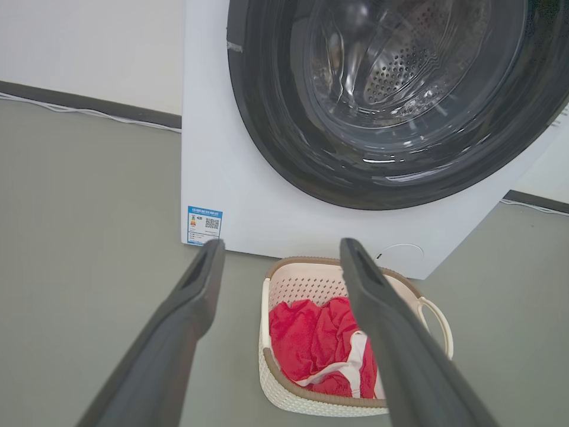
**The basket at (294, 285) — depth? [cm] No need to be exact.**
It's 58 centimetres away.

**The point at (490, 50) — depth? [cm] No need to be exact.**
It's 42 centimetres away.

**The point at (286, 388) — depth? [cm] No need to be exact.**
It's 37 centimetres away.

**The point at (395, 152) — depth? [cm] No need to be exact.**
It's 51 centimetres away.

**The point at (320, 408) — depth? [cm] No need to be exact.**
It's 41 centimetres away.

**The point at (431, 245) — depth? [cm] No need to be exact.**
It's 66 centimetres away.

